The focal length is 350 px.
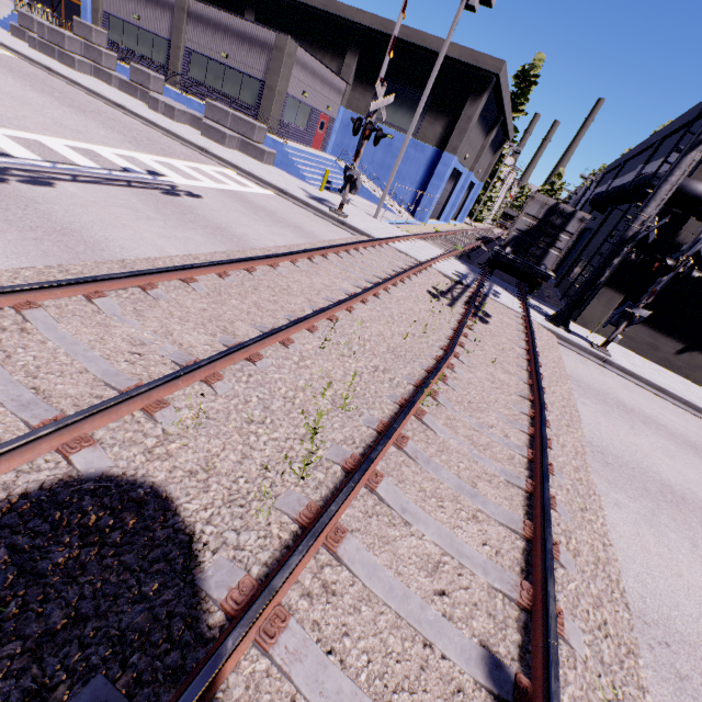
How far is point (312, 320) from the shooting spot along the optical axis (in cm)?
637

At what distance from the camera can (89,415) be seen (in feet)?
9.85

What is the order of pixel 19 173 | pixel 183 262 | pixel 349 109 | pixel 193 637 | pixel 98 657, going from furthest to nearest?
pixel 349 109 > pixel 19 173 > pixel 183 262 > pixel 193 637 > pixel 98 657

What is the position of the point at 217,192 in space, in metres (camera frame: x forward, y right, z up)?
(12.39, -4.70, 5.60)

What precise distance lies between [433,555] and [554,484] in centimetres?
289

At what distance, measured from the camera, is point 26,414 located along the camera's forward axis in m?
2.99

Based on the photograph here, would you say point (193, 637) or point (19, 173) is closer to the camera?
point (193, 637)

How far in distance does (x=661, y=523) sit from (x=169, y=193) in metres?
13.5

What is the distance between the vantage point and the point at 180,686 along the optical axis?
2057 millimetres

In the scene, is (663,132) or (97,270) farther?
(663,132)

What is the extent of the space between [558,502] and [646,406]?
8.56m

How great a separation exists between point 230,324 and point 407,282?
23.2 feet

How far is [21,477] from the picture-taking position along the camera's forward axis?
262cm

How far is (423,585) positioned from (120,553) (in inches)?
98.4

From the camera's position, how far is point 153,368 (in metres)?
4.05

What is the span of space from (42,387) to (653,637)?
6847 mm

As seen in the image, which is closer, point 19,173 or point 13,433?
point 13,433

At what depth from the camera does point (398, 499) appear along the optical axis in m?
3.84

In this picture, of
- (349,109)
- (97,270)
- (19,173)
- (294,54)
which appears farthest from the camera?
(349,109)

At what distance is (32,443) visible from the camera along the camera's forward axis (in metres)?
2.70

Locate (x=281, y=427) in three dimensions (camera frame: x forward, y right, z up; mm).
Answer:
(4176, -829, -907)

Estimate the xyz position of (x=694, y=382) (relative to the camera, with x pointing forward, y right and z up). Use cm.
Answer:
(1523, 1492, -136)

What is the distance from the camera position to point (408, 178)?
90.7ft
